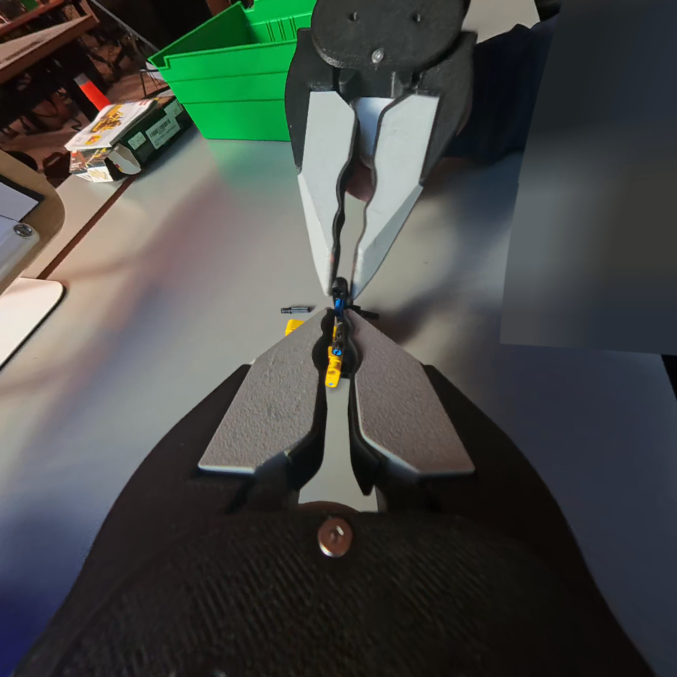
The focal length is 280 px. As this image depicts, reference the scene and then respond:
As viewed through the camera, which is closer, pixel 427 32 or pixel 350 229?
pixel 427 32

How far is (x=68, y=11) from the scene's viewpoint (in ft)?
11.084

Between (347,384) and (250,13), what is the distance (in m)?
0.623

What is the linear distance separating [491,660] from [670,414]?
0.627 ft

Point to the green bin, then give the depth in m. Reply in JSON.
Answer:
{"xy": [227, 91], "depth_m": 0.365}

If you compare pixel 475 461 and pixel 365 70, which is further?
pixel 365 70

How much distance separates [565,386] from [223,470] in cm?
19.0

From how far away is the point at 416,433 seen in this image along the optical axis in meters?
0.073

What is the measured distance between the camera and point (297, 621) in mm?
41

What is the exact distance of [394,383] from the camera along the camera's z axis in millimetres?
88

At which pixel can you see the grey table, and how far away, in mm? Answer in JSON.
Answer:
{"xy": [165, 329], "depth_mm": 261}

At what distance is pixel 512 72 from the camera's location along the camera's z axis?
0.751 feet

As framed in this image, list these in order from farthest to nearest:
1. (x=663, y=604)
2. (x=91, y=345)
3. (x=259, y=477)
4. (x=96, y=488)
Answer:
(x=91, y=345) > (x=96, y=488) > (x=663, y=604) > (x=259, y=477)

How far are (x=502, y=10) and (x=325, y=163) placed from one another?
2.052 ft

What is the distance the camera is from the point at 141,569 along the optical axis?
46mm

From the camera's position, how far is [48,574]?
0.571 feet

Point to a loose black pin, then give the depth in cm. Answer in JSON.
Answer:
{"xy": [296, 310], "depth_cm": 23.8}

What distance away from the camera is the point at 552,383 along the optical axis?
0.558ft

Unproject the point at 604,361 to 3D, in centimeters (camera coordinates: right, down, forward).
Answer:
(15.9, 1.4, 17.0)

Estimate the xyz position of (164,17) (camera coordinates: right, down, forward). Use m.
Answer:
(-1.341, -2.474, 2.188)
